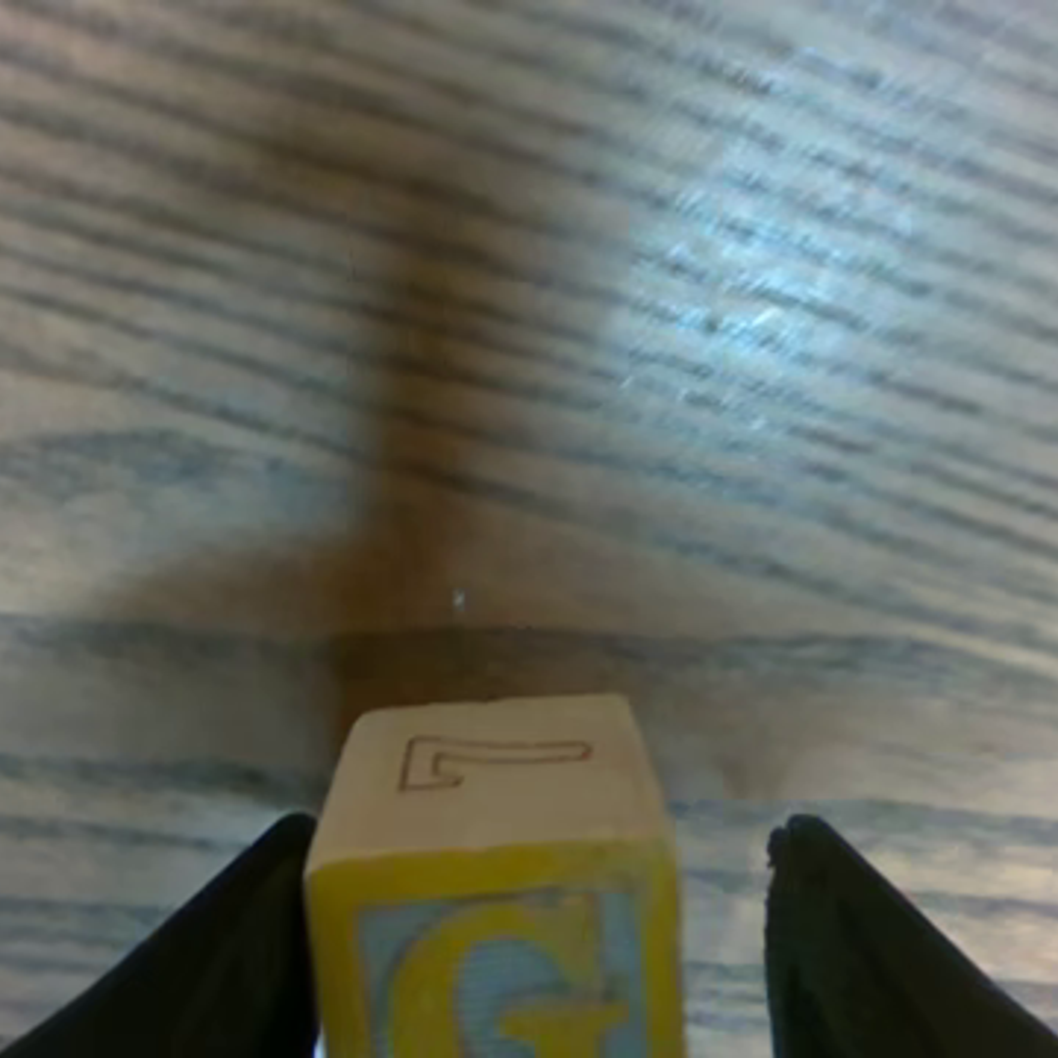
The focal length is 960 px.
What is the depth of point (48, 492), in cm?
9.8
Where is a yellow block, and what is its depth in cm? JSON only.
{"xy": [492, 871], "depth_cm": 7.5}
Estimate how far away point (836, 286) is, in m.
0.097
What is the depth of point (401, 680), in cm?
10.3
